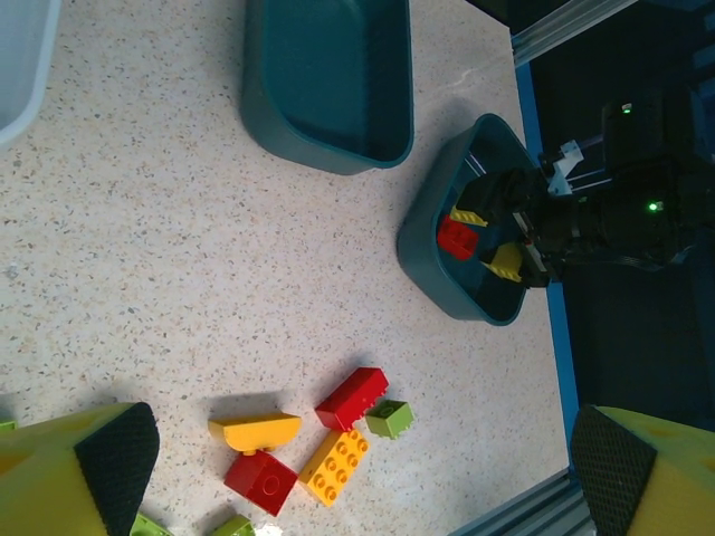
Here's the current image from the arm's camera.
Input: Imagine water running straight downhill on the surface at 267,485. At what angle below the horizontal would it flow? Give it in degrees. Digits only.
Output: 2
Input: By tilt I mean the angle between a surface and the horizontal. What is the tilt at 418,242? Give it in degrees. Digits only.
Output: 80
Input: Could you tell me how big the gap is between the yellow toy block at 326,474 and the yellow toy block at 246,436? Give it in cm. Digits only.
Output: 4.2
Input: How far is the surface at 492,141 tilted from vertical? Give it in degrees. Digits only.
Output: 6
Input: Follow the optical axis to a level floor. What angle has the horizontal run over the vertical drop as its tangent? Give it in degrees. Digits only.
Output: 40
